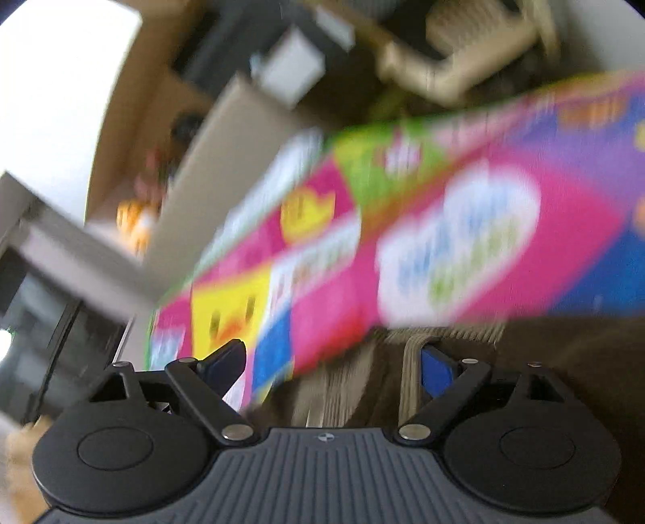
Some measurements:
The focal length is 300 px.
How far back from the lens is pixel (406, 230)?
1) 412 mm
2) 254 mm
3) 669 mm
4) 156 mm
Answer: 2
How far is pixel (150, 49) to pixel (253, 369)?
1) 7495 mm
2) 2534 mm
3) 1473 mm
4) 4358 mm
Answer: 3
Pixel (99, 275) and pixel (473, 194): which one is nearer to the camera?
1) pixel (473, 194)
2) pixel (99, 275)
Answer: 1
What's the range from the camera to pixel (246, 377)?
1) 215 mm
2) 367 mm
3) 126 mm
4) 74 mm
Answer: 2
